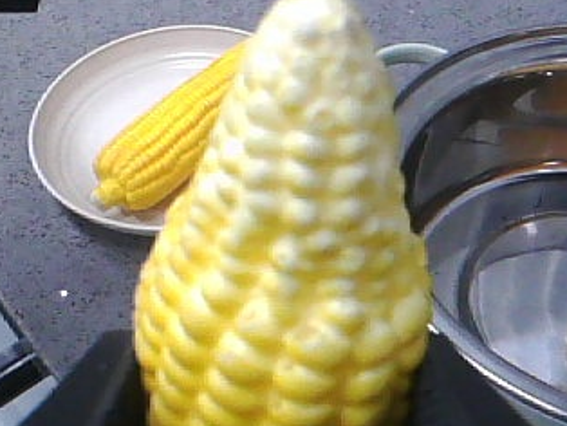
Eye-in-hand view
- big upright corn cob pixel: (x=280, y=311)
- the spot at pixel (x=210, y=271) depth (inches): 3.9
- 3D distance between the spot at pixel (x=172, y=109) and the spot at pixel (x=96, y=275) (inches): 4.5
